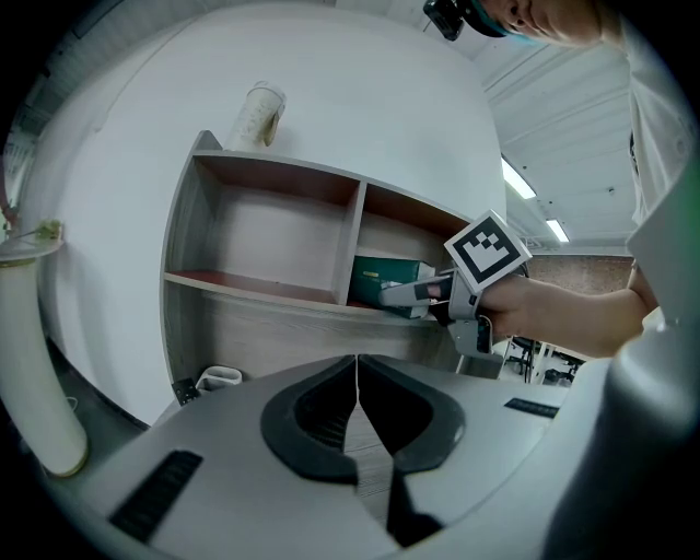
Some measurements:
Pick the farther one: pixel <435, 261> or the pack at <386, 273>. Return JSON.
=> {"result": "pixel <435, 261>"}
Camera distance of pixel <308, 266>, in millimetres? No need to be exact. Return JSON.
=> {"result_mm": 361}
What distance separates pixel <306, 223> from the camera, in millimetres? No need to be exact. Return JSON.
=> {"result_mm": 351}
Depth reading at pixel <216, 159>, in millimetres? No need to be exact. Return JSON.
=> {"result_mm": 193}
What's the camera's distance to pixel <386, 199>, in millimetres? No need to be exact. Return JSON.
=> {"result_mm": 300}
